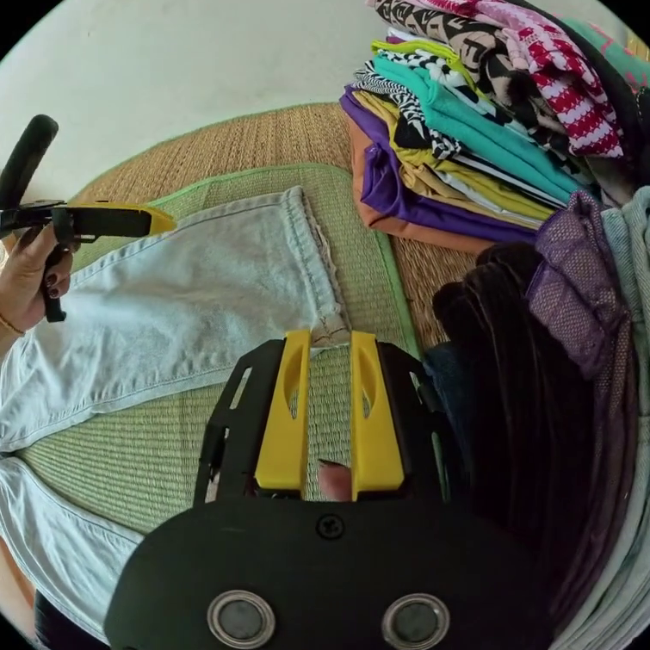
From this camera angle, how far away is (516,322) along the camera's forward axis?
67 mm

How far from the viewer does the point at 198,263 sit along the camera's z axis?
19.5cm

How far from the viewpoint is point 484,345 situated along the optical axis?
9.3 cm

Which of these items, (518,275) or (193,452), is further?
(193,452)

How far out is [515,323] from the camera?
2.65 inches

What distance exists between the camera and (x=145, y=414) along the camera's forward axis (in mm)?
148

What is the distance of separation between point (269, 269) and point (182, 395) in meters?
0.115

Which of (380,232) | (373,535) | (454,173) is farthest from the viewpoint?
(380,232)

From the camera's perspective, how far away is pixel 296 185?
0.746 ft

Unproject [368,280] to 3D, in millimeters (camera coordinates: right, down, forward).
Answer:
(32, -34, 177)

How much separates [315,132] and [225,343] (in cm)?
31.2

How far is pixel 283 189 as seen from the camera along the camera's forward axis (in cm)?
22.7

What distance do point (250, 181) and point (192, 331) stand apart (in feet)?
0.586

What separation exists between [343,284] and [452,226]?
0.092 m

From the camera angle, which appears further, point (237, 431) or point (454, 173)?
point (454, 173)

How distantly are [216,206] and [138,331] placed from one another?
0.148 m

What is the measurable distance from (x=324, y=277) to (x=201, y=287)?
0.332 ft

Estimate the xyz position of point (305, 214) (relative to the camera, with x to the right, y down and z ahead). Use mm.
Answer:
(-18, -100, 207)

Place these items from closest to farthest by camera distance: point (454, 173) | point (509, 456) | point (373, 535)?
point (373, 535)
point (509, 456)
point (454, 173)

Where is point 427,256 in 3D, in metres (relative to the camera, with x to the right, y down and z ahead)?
(0.084, -0.057, 0.184)

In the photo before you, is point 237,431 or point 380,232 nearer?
point 237,431

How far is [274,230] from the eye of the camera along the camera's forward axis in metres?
0.202

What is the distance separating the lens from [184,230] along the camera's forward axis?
0.708 ft
